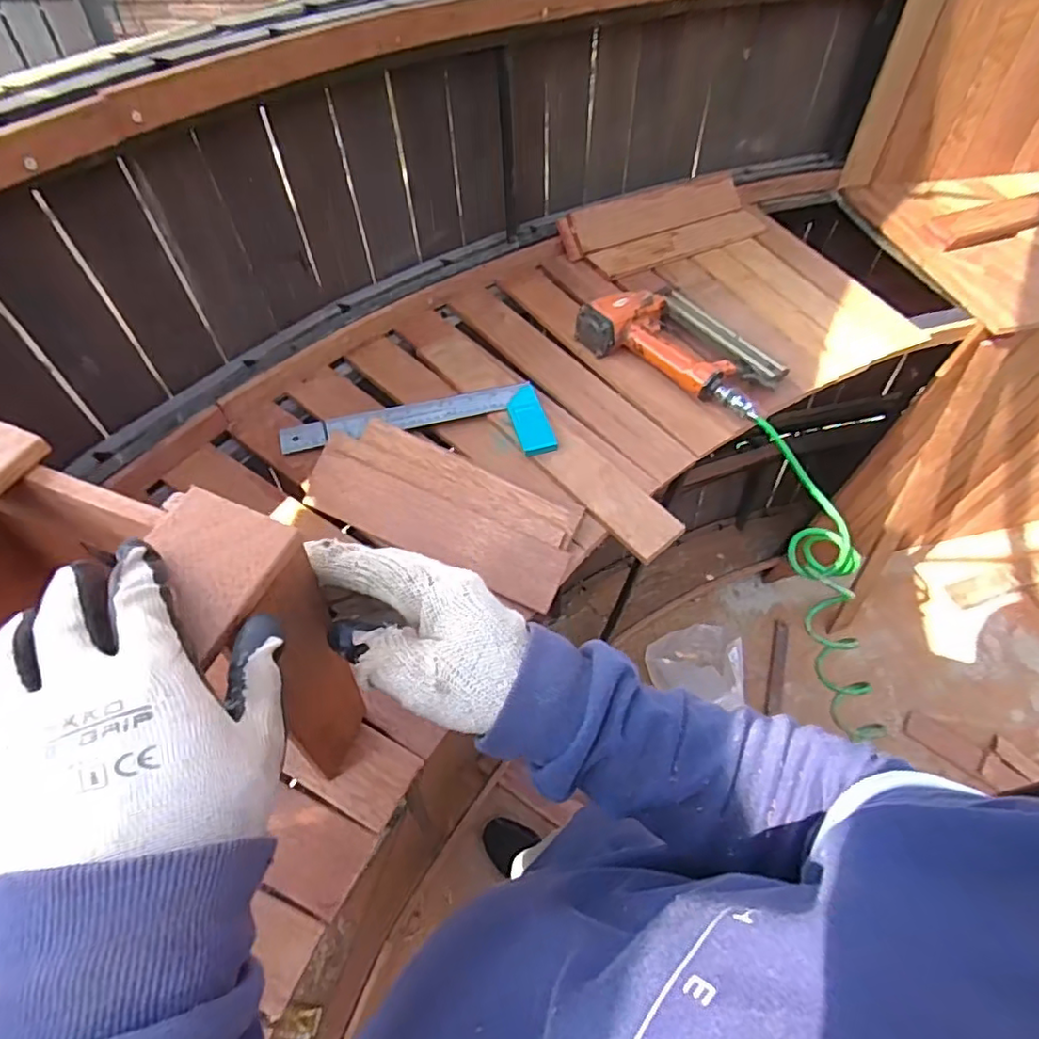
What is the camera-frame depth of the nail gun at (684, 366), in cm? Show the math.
Opposite edges: (583, 304), (776, 385)
True size across the line of sight ≈ 28.2 cm
Apparent size = √((776 − 583)² + (385 − 304)²) = 209 px
Focal length ≈ 610 px
Depth = focal length × true size ÷ apparent size = 610 × 28.2 ÷ 209 = 82.3 cm
